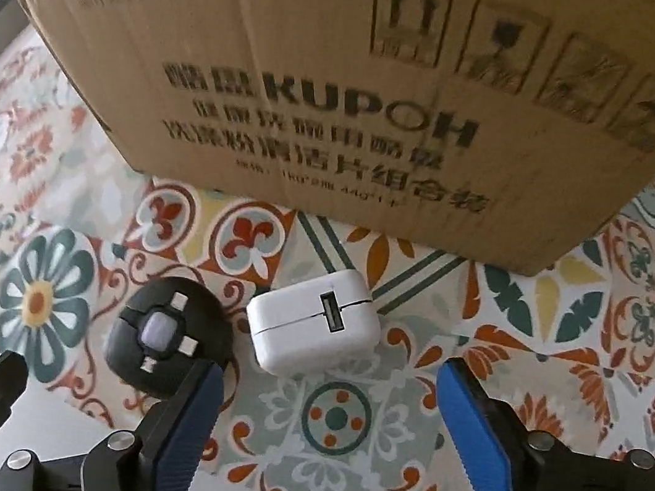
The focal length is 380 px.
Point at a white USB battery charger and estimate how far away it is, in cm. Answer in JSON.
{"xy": [317, 322], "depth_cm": 12.7}
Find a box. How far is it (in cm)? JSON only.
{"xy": [431, 49], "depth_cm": 7.9}
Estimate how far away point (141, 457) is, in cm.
6.9
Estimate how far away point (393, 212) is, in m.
0.16
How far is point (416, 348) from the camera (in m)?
0.17
